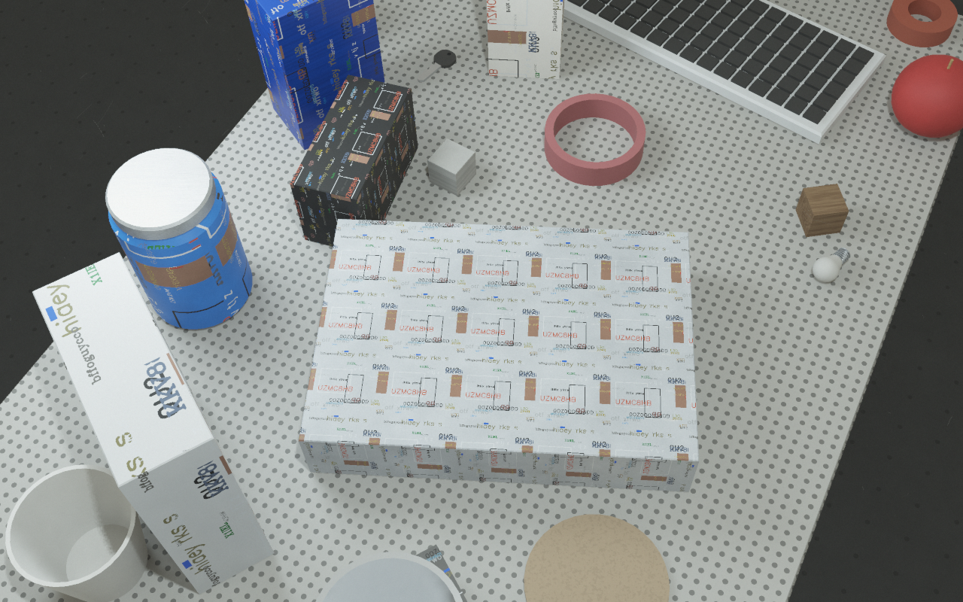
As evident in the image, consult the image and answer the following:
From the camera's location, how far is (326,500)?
2.689 ft

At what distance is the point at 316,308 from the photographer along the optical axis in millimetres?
915

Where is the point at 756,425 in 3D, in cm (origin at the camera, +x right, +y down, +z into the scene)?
(21.5, 9.7, 84.4)

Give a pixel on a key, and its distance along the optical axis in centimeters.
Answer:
[439, 63], 106.5 centimeters

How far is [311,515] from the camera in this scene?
813mm

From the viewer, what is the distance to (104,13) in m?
2.187

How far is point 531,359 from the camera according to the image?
0.818 meters

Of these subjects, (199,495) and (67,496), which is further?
(67,496)

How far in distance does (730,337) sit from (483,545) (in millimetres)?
269

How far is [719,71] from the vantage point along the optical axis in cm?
103.0

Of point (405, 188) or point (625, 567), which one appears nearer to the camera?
point (625, 567)

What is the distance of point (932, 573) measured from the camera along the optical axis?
1509 millimetres

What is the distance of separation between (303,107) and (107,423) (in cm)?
41.4

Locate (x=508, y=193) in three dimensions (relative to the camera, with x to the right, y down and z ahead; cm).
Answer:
(2.4, -9.8, 97.8)

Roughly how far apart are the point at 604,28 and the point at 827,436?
0.467 m

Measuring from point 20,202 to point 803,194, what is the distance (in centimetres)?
147.8

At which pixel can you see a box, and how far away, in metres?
(356,158), 0.902 metres

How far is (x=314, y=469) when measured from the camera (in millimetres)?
826

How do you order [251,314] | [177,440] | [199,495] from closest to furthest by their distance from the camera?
[177,440] → [199,495] → [251,314]
